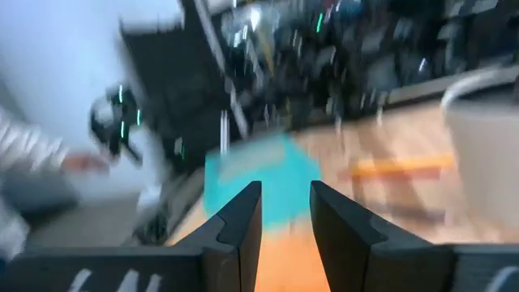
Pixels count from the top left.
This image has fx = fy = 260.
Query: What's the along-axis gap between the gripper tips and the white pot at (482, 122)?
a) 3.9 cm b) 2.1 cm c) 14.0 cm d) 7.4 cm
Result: c)
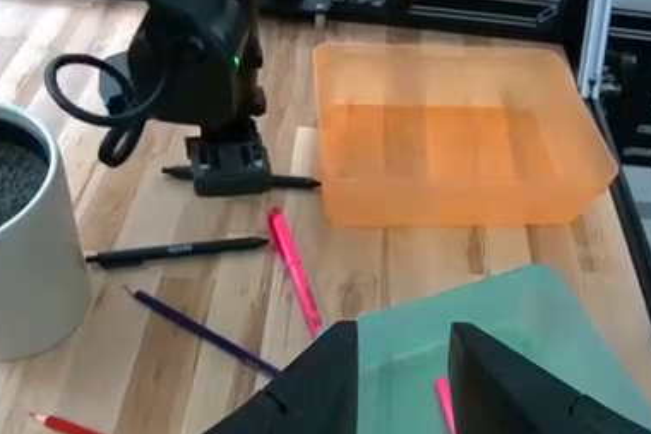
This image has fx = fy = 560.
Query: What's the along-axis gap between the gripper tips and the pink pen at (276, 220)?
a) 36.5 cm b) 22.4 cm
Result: a)
